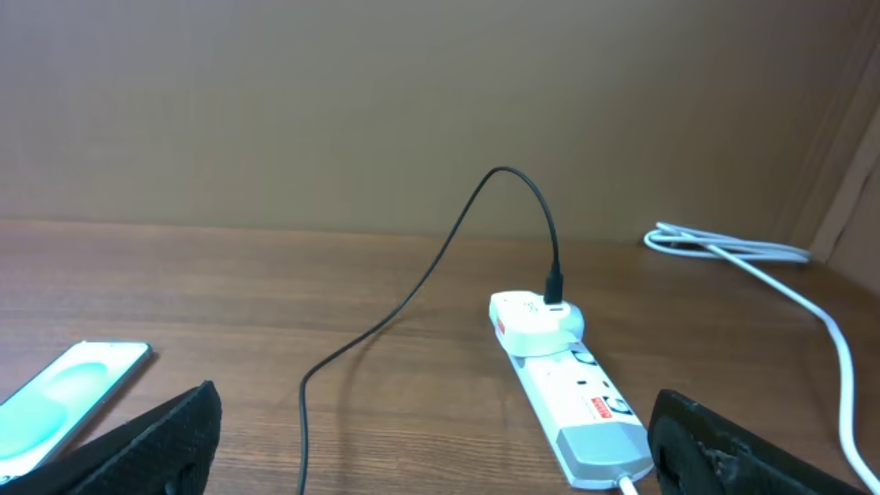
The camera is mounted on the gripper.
Sideways distance, fingertips to the phone? Answer: Left by 27.8 cm
How far forward must the end effector still travel before its fingertips come level with the phone? Answer: 16.4 cm
